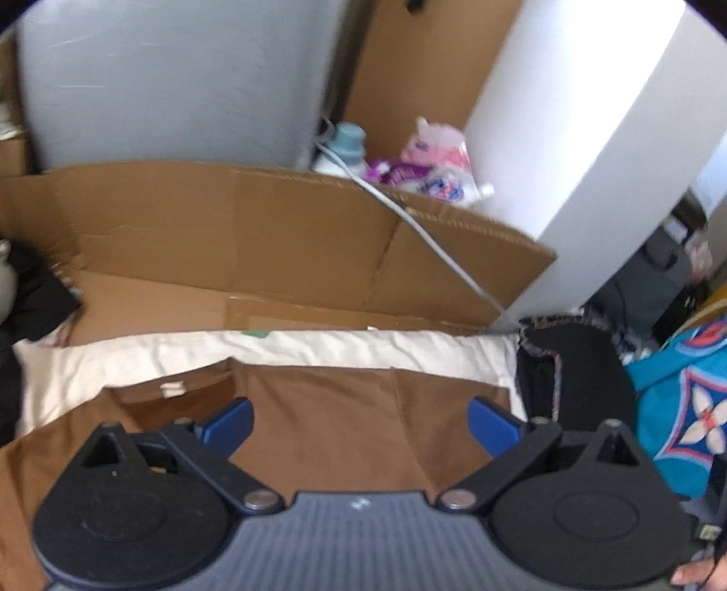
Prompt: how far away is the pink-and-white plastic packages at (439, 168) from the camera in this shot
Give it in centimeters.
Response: 40.1 cm

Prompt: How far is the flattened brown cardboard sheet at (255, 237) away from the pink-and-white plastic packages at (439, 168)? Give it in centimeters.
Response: 25.5 cm

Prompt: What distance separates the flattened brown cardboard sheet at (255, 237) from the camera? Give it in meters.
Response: 0.408 m

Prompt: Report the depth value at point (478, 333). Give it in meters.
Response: 0.528 m

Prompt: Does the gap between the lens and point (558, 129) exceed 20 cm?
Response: Yep

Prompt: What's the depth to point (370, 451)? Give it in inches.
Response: 15.0 in

